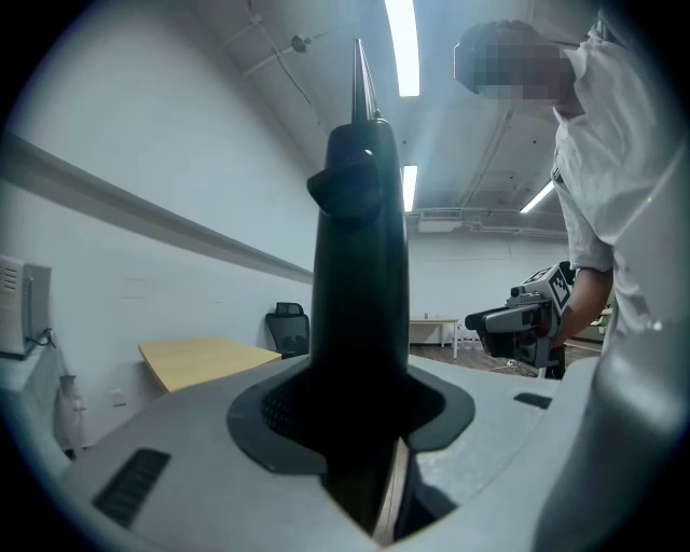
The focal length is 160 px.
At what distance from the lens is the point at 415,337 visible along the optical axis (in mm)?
4027

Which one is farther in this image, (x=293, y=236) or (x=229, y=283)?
(x=293, y=236)

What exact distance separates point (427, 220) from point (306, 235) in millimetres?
2929

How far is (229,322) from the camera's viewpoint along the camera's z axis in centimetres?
121.3

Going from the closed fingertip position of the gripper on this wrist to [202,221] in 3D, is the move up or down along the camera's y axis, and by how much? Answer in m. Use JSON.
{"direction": "up", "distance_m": 0.453}

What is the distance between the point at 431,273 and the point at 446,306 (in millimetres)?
988

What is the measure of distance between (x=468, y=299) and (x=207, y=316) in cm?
513.9

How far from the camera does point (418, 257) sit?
4314 mm

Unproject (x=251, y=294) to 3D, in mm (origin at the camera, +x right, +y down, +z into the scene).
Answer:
(-962, 192, 1484)

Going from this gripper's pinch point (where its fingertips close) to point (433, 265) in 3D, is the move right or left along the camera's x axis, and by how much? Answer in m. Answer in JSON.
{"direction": "right", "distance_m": 2.346}

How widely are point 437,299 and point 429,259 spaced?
111.1 cm

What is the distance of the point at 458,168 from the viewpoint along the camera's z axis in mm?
2426

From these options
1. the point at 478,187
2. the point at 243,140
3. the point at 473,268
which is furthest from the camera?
the point at 473,268

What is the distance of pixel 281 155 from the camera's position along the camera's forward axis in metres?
1.72

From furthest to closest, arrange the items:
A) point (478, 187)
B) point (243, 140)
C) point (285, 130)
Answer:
point (478, 187), point (285, 130), point (243, 140)

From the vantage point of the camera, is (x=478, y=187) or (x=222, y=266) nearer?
(x=222, y=266)

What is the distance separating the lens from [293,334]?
1.77 meters

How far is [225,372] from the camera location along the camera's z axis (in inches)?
22.88

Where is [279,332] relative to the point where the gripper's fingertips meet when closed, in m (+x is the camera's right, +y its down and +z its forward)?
(-0.769, 0.581, 1.572)

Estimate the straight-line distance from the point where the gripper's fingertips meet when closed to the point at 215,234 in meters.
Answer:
1.47

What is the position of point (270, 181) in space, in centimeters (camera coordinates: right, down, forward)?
(-87.9, -106.2, 158.6)

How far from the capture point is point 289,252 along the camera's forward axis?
201.3 cm

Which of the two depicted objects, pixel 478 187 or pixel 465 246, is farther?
pixel 465 246

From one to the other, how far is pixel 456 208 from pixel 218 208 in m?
4.22

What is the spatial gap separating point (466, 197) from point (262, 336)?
4.72 metres

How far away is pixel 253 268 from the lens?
1519mm

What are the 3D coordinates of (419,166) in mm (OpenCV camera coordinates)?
(1329, -2029, 2551)
